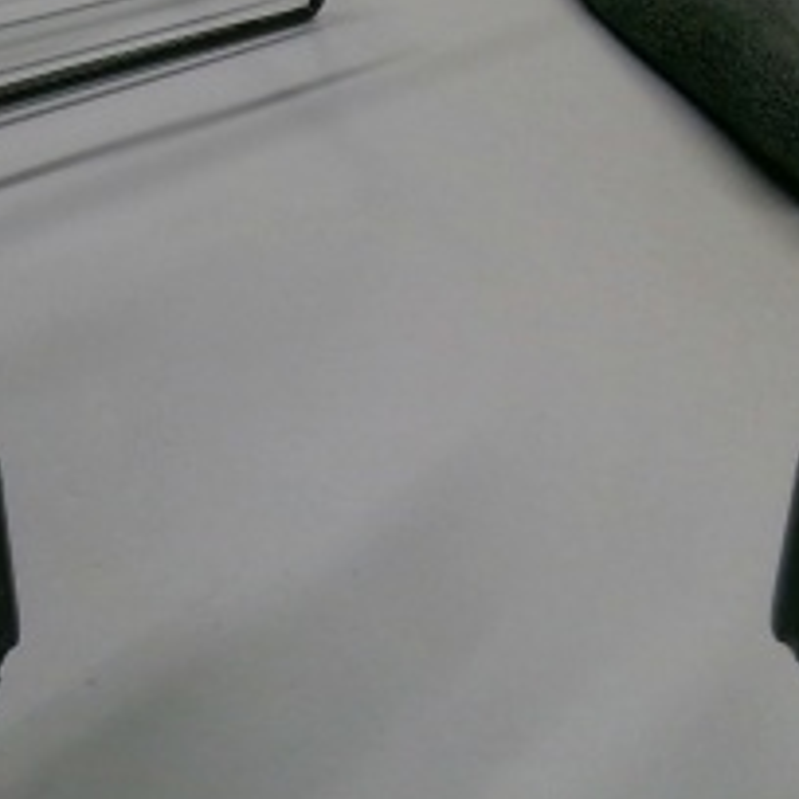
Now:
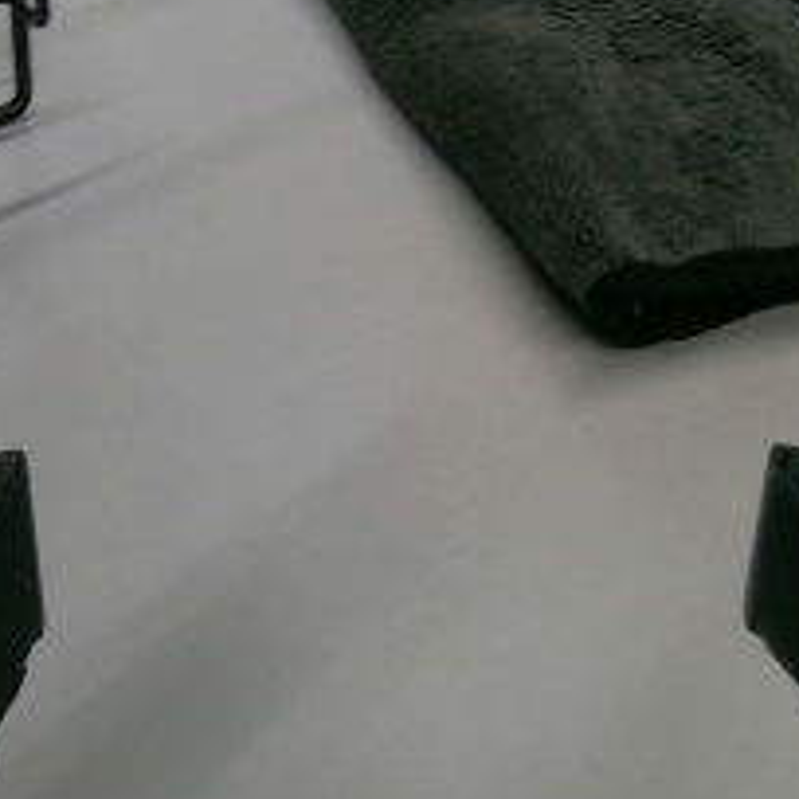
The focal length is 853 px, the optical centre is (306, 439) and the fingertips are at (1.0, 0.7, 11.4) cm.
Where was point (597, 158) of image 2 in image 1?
out of view
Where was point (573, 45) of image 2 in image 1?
out of view
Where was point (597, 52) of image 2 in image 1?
out of view
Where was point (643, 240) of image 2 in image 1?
out of view
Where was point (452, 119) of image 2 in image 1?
[674, 29]
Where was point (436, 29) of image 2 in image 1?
out of view
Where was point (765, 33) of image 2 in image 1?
out of view
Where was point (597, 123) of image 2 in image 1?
out of view
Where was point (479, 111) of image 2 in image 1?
[701, 20]
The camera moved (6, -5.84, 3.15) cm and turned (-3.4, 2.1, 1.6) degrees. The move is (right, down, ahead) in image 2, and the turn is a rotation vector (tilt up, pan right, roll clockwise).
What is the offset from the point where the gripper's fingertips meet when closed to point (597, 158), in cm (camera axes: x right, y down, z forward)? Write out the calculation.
In image 1: out of view, so can't triangulate
Depth: about 20.7 cm
Right of the camera = (x - centre x) * depth / focal length = (597 - 306) * 20.7 / 853 = 7.1 cm
Down from the camera = (y - centre y) * depth / focal length = (158 - 439) * 20.7 / 853 = -6.8 cm
From the fingertips = (right, down, depth) - fingertips = (7.1, -6.8, 20.7) - (1.0, 0.7, 11.4) = (6.1, -7.5, 9.3) cm
If I closed now, would that point be between the fingertips? no
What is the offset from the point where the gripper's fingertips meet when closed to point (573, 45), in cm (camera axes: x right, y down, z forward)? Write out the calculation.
In image 1: out of view, so can't triangulate
Depth: about 23.6 cm
Right of the camera = (x - centre x) * depth / focal length = (573 - 306) * 23.6 / 853 = 7.4 cm
Down from the camera = (y - centre y) * depth / focal length = (45 - 439) * 23.6 / 853 = -10.9 cm
From the fingertips = (right, down, depth) - fingertips = (7.4, -10.9, 23.6) - (1.0, 0.7, 11.4) = (6.4, -11.6, 12.2) cm
If I closed now, would that point be between the fingertips? no
